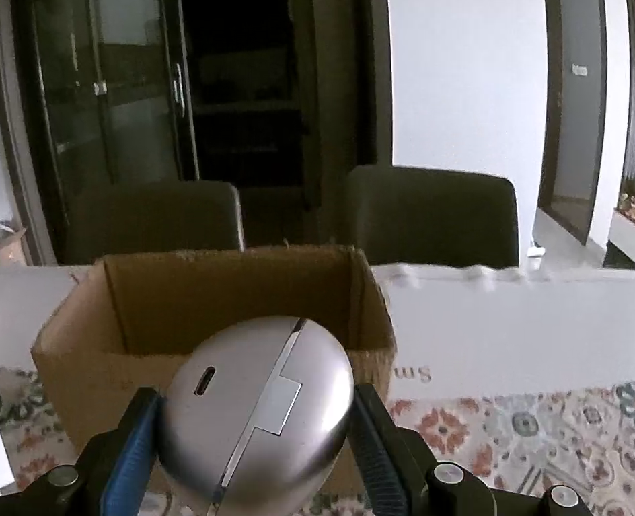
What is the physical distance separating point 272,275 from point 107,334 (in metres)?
0.160

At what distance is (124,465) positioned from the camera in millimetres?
76

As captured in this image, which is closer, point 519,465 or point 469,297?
point 519,465

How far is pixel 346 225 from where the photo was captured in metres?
0.834

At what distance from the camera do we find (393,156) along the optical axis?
1.392 meters

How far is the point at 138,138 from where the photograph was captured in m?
1.485

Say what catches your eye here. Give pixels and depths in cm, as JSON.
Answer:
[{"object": "cardboard box", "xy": [86, 362], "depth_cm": 21.1}, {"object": "silver egg-shaped case", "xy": [257, 416], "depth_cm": 9.4}]

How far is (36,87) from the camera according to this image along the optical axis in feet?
4.420

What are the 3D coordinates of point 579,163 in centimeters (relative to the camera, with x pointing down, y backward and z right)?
(-81.7, -292.6, 222.8)

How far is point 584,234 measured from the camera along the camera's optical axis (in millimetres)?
2662

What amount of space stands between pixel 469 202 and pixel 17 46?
179.4 centimetres

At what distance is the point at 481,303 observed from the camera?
0.555 metres

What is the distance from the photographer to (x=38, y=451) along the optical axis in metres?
0.299

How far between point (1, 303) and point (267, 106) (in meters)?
1.238

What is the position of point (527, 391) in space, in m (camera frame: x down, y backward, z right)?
(0.137, -0.392, 0.233)

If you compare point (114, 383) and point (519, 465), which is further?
point (519, 465)

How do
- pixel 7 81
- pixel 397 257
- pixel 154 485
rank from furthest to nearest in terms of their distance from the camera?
pixel 7 81, pixel 397 257, pixel 154 485

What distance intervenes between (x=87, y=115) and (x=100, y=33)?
1.145ft
